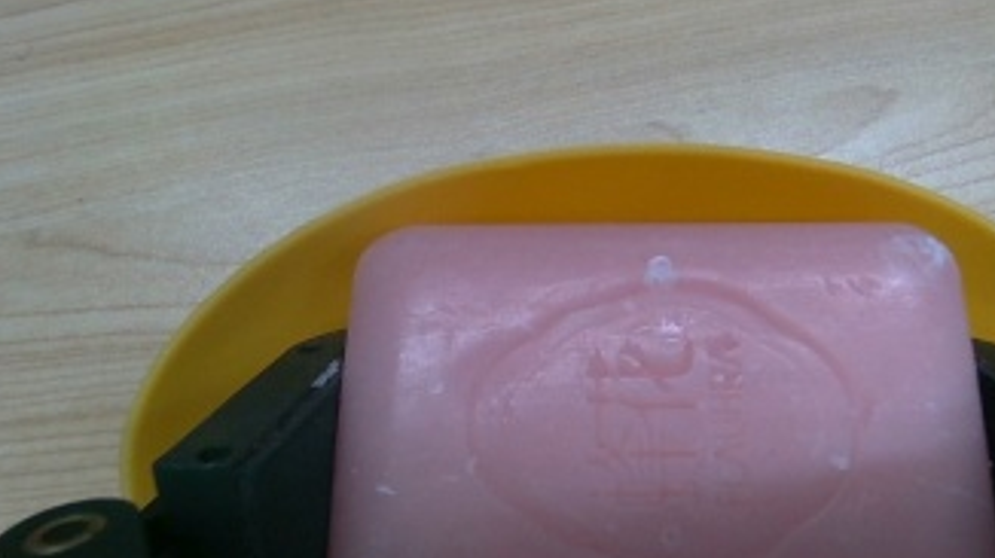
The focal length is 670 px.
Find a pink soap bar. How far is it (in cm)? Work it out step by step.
Position in the image: (660, 455)
Endpoints: (340, 445), (984, 445)
Size in the image = 984 − 340 = 644 px
Physical size ≈ 7.3 cm
Distance = focal length × physical size ÷ size in the image = 670 × 7.3 ÷ 644 = 7.6 cm
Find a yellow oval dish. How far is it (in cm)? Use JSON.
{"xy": [279, 303], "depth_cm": 7.7}
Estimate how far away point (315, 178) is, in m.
0.14
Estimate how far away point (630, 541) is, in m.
0.07
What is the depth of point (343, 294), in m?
0.08
